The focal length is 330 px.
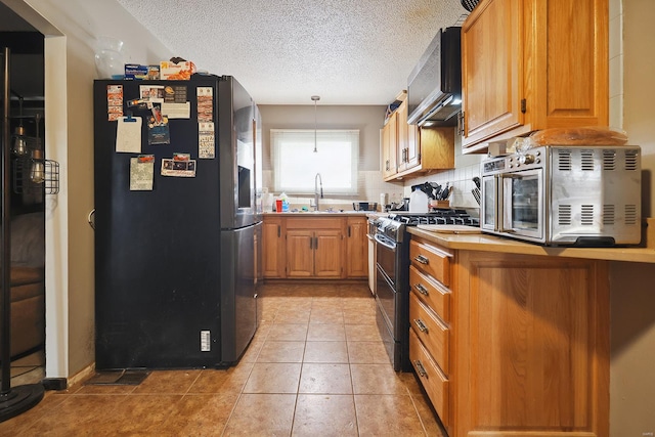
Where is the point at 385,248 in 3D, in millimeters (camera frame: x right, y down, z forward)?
(399, 205, 2262)

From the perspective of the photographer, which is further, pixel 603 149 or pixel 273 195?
pixel 273 195

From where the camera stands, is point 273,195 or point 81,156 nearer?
point 81,156

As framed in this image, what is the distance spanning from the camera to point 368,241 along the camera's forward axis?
3.87 metres

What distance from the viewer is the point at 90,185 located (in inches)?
76.4

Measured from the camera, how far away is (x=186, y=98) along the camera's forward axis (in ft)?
6.34

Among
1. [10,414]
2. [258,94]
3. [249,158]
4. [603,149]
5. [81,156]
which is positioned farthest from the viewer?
[258,94]

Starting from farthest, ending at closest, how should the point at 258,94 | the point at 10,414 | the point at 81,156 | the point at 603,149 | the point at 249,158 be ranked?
the point at 258,94, the point at 249,158, the point at 81,156, the point at 10,414, the point at 603,149

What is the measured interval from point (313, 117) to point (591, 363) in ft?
13.4

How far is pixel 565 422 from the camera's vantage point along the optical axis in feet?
4.12

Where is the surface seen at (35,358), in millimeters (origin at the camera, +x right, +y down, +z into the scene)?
(-1789, 858, 2006)

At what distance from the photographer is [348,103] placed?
452 cm

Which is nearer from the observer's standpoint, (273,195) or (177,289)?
(177,289)

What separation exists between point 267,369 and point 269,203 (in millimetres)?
2771

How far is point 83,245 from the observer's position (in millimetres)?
1883

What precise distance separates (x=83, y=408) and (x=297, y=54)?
2967mm

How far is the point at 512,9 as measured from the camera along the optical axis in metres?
1.37

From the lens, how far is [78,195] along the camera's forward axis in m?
1.85

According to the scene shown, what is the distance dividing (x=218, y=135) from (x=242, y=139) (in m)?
0.20

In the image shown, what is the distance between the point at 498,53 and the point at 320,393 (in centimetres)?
186

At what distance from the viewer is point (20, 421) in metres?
1.51

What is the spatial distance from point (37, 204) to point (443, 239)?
2.49 metres

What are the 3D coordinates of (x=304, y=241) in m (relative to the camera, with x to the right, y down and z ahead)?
(-0.28, 0.27, 3.95)
